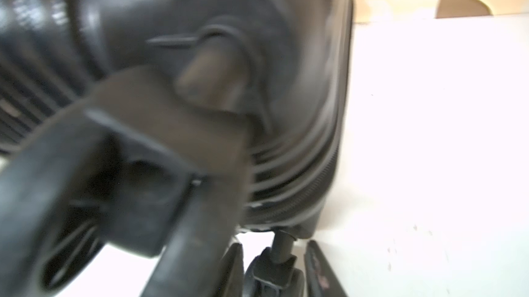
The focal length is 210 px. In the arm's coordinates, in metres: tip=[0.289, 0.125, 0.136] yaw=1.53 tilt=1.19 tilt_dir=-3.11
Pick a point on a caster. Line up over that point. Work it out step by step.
Caster: pixel (271, 277)
Where the gripper would land: (287, 282)
Offset right in the image ≈ -0.011 m
Offset up in the image ≈ 0.004 m
Image right, in the arm's axes = (cos(yaw), sin(yaw)) = (cos(1.53), sin(1.53)) = (0.041, 0.999)
Image up, in the arm's axes = (-sin(yaw), cos(yaw)) = (-0.999, 0.041)
Move = offset right · image right + offset up · image up = -0.011 · (0.041, 0.999) + 0.004 · (-0.999, 0.041) = (-0.004, -0.011) m
Target = tip + move = (0.289, 0.125) + (-0.004, -0.011) = (0.285, 0.114) m
Distance to move = √((-0.004)² + (-0.011)²) = 0.012 m
Lined up already (within 0.02 m)? 0.012 < 0.02, so yes
